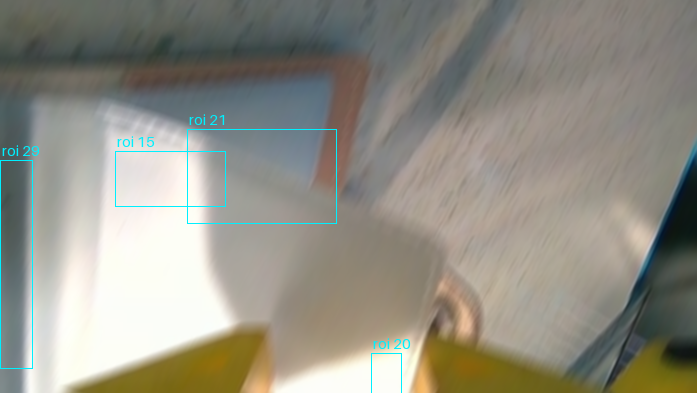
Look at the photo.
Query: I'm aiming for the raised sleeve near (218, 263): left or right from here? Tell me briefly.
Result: Left, as far as I can tell.
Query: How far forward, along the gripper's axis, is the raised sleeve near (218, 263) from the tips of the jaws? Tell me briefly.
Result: That'd be 0.010 meters.
